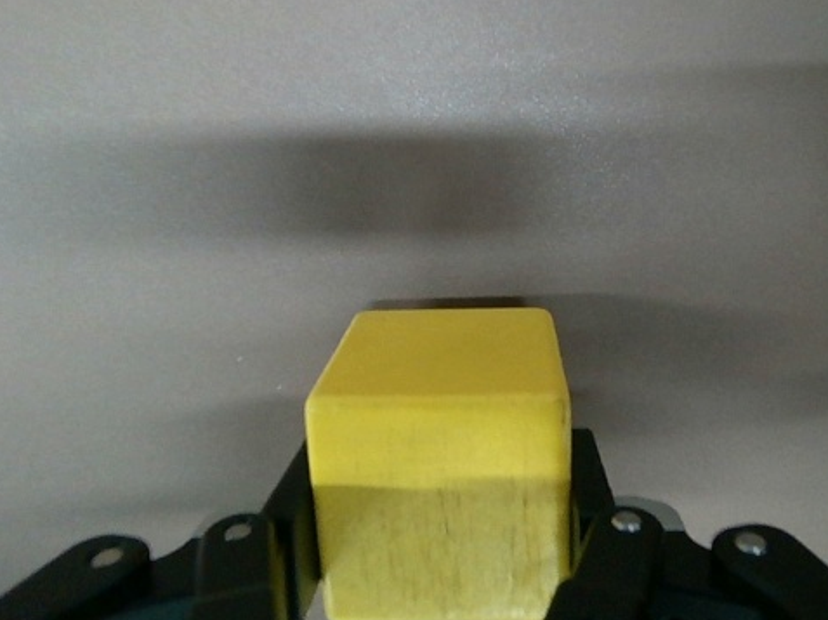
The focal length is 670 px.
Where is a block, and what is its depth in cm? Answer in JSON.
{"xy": [438, 410], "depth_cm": 12.1}
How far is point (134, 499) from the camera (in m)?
0.188
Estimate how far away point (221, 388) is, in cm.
18.6
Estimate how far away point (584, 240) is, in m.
0.187
